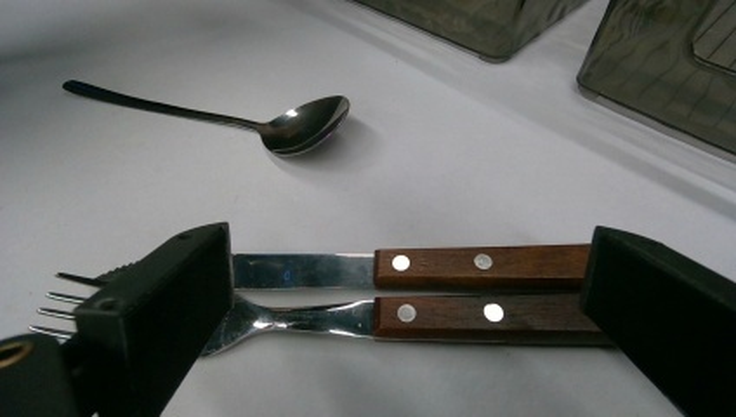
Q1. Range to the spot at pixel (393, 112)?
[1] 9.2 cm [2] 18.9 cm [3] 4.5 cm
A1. [2] 18.9 cm

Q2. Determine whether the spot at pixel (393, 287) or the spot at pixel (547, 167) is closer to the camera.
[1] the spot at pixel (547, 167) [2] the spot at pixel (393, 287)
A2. [2] the spot at pixel (393, 287)

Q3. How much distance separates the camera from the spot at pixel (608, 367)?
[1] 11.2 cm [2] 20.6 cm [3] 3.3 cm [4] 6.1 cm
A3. [1] 11.2 cm

